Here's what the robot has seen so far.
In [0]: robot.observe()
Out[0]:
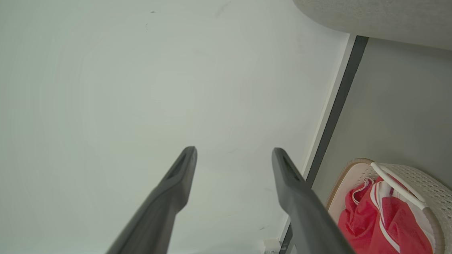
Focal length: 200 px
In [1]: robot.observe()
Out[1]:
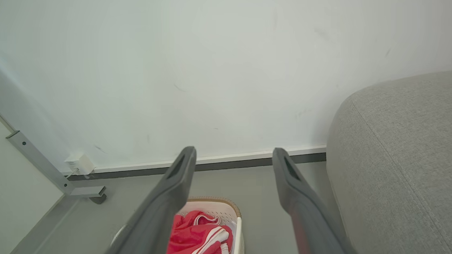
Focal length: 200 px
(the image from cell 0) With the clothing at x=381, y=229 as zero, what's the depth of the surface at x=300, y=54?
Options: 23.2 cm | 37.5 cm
23.2 cm

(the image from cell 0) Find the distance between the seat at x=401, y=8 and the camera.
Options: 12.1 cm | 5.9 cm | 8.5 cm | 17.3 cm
17.3 cm

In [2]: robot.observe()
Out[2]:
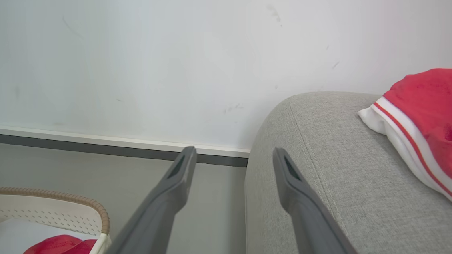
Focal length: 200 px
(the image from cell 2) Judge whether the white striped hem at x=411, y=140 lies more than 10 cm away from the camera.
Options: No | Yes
Yes

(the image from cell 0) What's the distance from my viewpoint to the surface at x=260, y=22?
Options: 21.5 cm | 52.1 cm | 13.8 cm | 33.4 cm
52.1 cm

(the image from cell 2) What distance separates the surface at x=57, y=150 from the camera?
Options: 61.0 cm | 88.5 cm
61.0 cm

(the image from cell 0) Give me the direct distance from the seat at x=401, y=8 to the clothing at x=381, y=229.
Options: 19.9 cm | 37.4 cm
37.4 cm

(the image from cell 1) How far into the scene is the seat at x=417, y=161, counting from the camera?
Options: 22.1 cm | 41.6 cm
22.1 cm

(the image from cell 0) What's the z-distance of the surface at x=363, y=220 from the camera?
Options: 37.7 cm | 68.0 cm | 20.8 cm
37.7 cm

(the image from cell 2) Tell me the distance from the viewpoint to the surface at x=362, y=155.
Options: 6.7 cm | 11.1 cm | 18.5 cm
18.5 cm

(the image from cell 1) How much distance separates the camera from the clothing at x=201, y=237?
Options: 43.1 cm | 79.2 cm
43.1 cm

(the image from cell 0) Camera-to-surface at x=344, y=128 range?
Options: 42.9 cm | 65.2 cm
65.2 cm

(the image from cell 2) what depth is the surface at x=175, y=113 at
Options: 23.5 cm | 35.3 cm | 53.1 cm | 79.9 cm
53.1 cm

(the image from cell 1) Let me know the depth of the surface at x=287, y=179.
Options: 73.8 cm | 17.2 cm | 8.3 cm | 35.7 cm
8.3 cm

